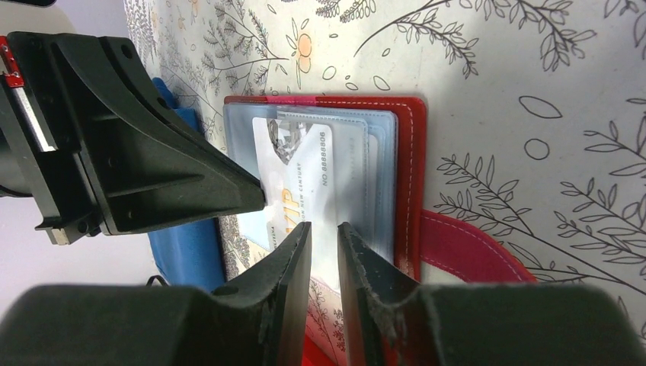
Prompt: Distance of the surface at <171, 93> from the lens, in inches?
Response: ~12.6 inches

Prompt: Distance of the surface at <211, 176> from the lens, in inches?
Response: ~7.0 inches

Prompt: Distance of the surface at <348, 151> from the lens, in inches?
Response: ~5.4 inches

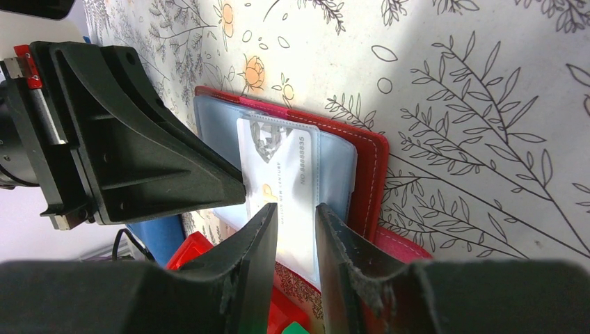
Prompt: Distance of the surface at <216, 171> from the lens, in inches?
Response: ~6.8 inches

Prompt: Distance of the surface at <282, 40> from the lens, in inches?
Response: ~5.7 inches

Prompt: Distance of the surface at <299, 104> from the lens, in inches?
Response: ~5.9 inches

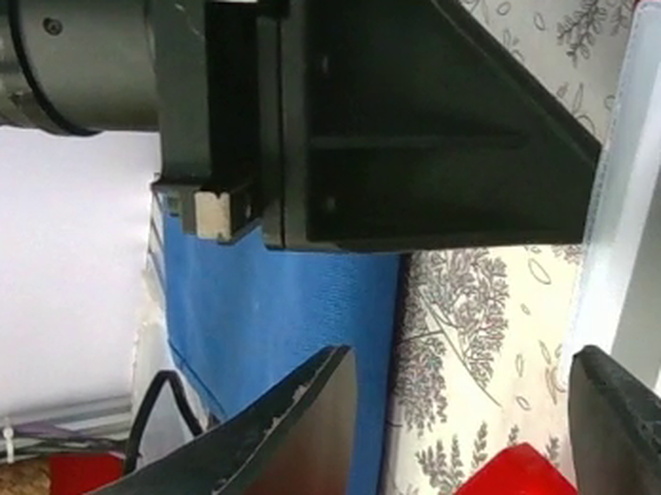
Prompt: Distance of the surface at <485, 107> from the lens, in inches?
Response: ~6.9 inches

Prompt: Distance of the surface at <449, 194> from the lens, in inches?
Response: ~7.2 inches

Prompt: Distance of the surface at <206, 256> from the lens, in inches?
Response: ~18.2 inches

